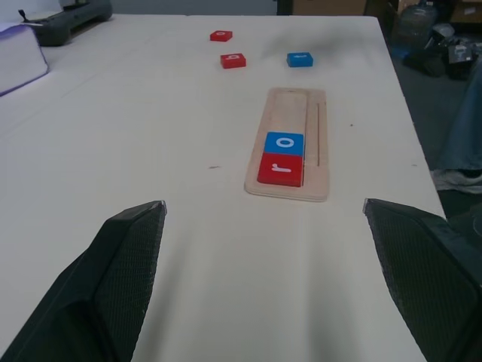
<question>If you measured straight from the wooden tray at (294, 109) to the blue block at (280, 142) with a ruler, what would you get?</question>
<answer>78 mm.</answer>
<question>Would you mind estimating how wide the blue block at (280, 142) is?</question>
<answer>30 mm.</answer>
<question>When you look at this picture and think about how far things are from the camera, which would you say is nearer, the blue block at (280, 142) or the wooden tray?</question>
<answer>The blue block.</answer>
